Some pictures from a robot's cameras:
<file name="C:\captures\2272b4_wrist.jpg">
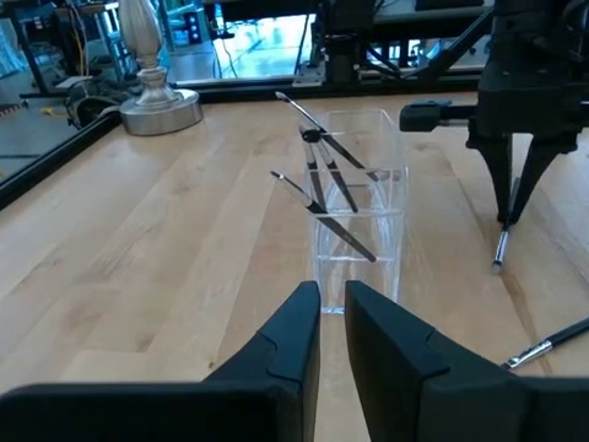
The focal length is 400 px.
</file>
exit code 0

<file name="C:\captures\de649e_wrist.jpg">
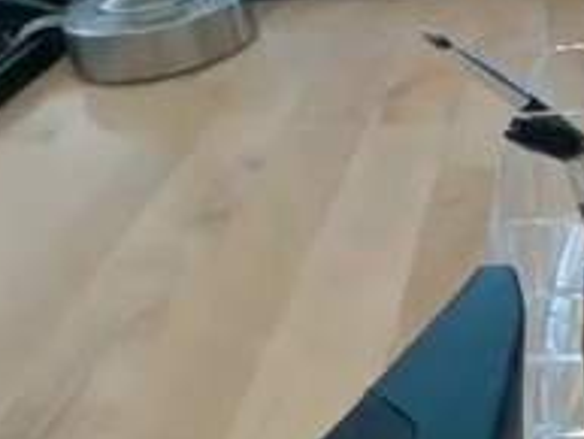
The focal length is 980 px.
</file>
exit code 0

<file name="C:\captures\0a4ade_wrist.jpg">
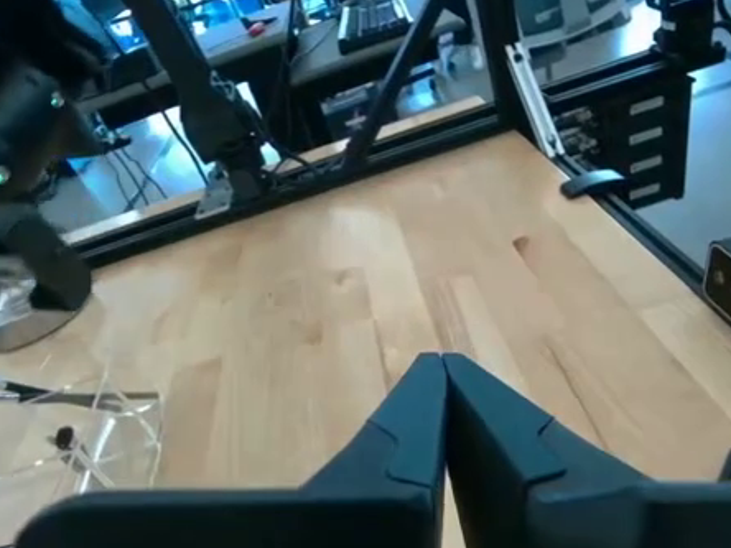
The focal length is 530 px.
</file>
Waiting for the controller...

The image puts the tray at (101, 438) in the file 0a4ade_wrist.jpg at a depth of 17 in.
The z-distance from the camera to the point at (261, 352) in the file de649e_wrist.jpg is 15 in.
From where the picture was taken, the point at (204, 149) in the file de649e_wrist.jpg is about 21 in away.
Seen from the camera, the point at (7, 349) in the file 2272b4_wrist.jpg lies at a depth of 10 in.
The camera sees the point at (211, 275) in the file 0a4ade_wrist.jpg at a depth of 25 in.
